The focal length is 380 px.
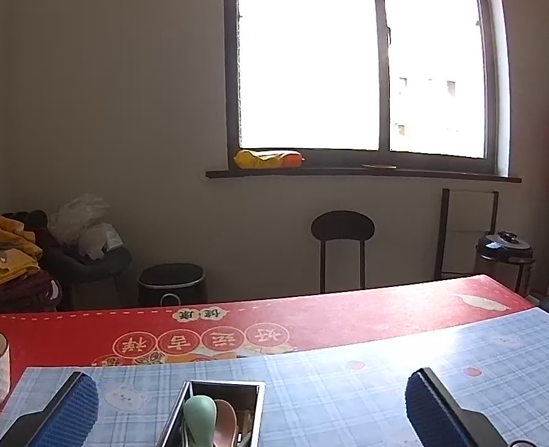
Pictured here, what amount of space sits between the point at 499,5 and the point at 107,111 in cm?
197.3

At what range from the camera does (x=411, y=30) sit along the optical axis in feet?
5.282

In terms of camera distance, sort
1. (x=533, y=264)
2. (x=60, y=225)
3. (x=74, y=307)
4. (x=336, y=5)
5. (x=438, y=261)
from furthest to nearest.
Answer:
(x=438, y=261) > (x=336, y=5) > (x=533, y=264) > (x=74, y=307) > (x=60, y=225)

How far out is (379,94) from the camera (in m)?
1.620

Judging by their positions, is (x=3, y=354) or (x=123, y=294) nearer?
(x=3, y=354)

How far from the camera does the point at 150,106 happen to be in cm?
129.3

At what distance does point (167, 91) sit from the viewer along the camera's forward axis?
1300 mm

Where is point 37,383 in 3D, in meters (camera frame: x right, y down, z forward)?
(-0.335, 0.221, 0.432)

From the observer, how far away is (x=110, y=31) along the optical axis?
1204mm

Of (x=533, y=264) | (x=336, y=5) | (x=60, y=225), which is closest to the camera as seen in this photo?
(x=60, y=225)

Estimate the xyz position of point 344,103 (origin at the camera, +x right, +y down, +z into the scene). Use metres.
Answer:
(0.306, -0.527, 1.600)

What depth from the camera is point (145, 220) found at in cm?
135.3

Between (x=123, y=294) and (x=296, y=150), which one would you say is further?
(x=296, y=150)

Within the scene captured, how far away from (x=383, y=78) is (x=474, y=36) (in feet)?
2.288

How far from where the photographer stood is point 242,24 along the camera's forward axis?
1439 mm

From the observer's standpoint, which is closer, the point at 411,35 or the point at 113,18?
the point at 113,18

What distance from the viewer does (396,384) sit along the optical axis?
467 millimetres

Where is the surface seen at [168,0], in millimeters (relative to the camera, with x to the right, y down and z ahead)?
(-380, -853, 1232)

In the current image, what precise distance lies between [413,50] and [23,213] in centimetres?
178.5

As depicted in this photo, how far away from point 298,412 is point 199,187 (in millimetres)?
1072

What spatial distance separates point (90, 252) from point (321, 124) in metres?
1.051

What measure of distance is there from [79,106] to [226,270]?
2.758 ft

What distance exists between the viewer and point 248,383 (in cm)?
41.5
